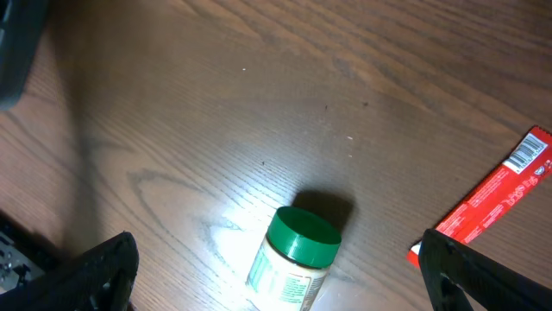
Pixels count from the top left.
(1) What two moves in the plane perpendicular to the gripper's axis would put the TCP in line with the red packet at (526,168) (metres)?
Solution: 0.209 m to the right and 0.035 m down
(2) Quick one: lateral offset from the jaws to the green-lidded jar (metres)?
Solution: 0.021 m to the right
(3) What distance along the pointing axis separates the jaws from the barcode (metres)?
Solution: Approx. 0.142 m
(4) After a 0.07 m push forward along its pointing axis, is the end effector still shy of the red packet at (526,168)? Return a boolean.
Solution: True
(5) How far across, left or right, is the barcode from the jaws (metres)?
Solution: 0.213 m to the right
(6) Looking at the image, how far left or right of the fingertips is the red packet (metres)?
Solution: 0.209 m to the right
